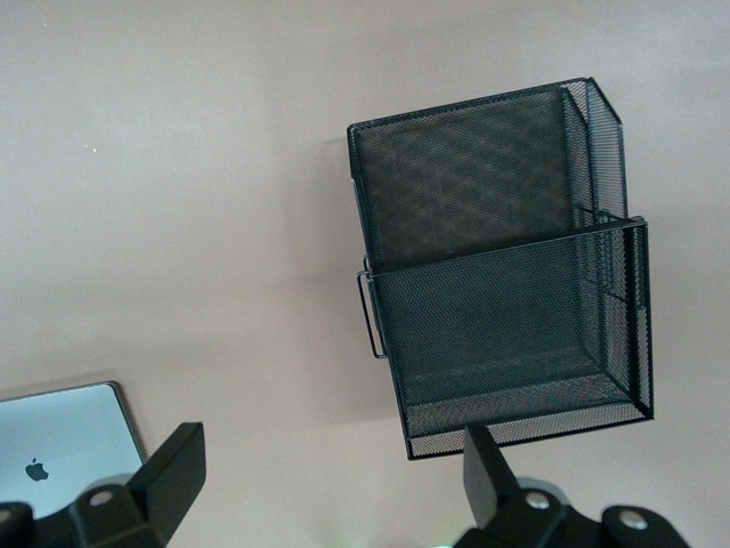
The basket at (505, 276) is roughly 31.5 centimetres across.
